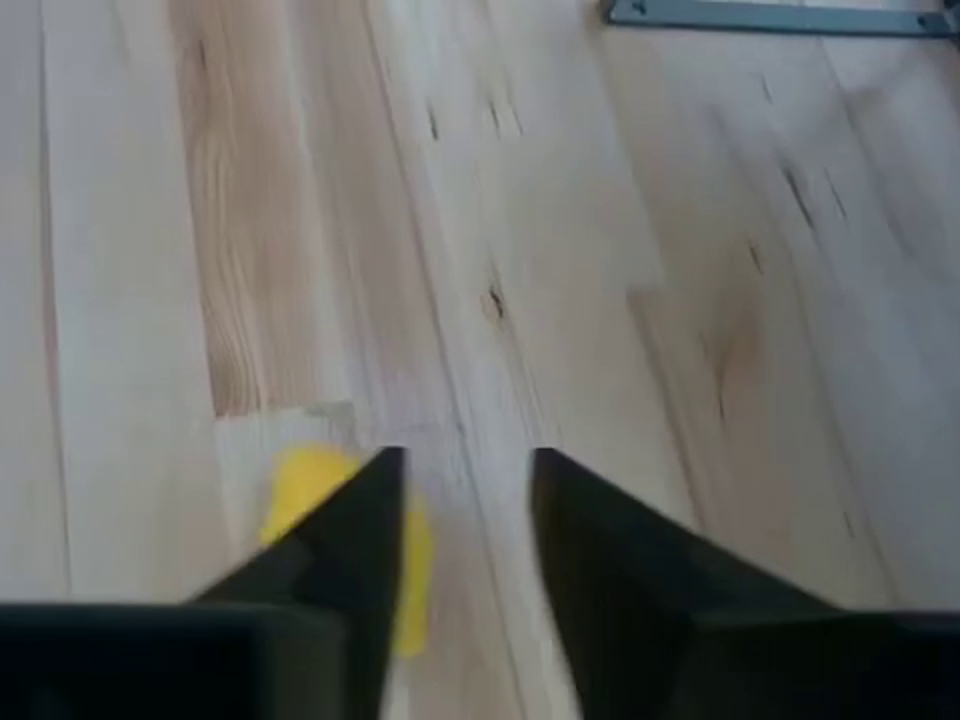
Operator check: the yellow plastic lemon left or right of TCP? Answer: left
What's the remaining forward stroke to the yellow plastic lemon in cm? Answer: 8
